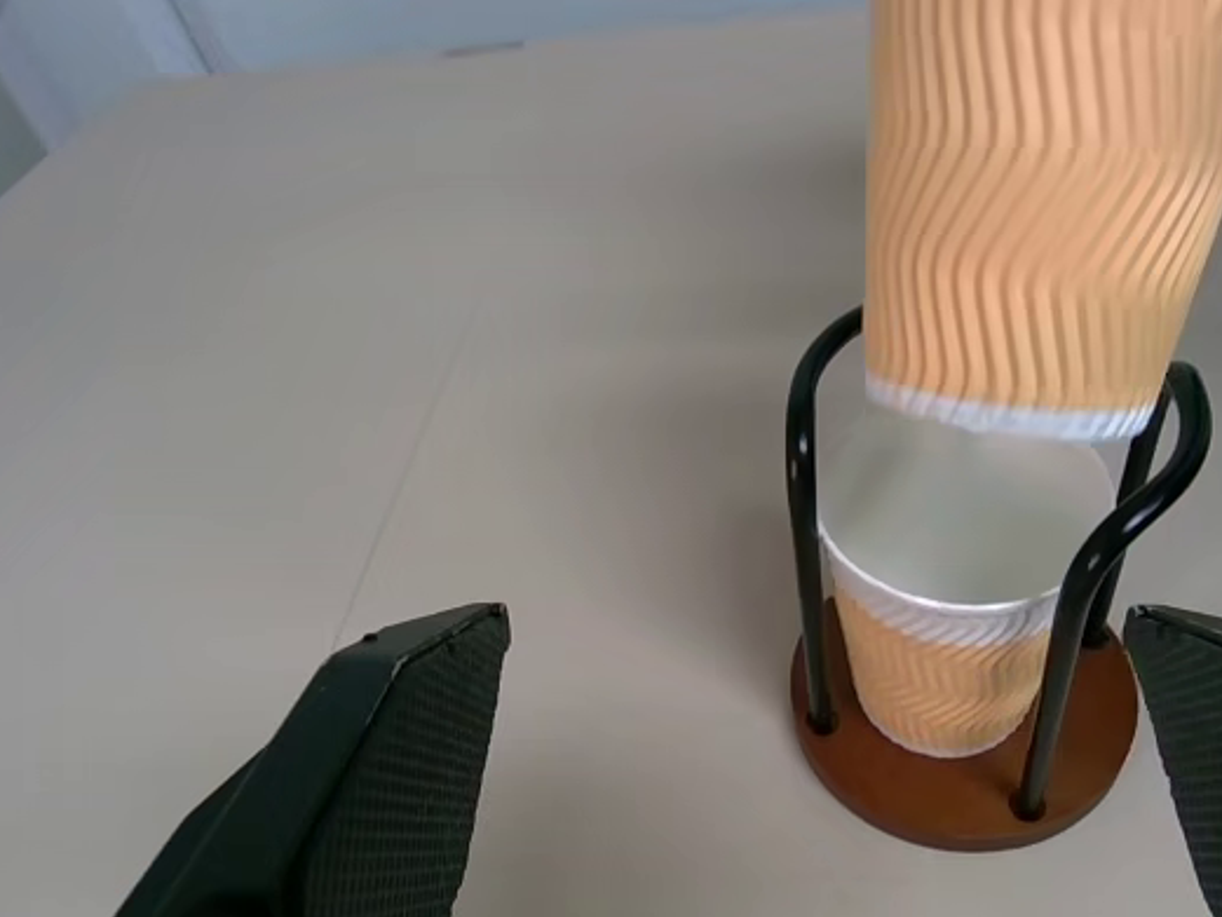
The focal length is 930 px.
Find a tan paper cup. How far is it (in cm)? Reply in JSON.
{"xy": [1061, 137], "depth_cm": 13.9}
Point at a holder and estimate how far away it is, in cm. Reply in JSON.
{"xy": [1009, 796], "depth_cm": 25.9}
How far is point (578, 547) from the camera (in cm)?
34.9
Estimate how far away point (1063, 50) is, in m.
0.131
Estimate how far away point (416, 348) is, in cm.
44.0
